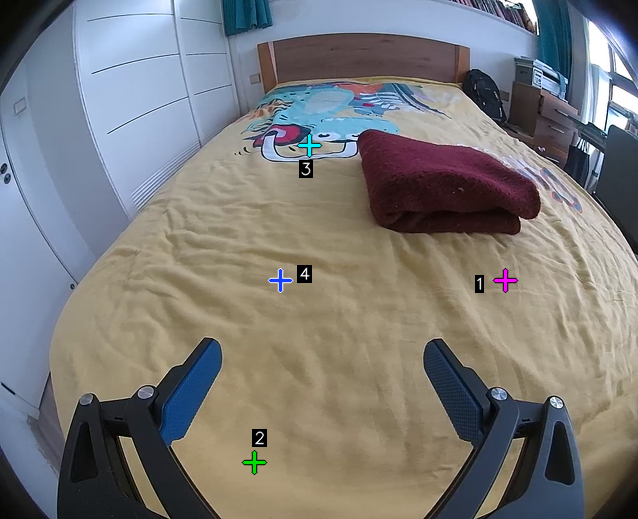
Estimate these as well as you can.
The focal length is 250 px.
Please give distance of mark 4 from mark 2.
214 mm.

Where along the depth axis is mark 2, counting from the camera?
160 mm.

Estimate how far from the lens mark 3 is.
597 mm.

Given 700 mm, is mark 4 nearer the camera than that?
Yes.

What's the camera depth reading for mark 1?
255 mm.

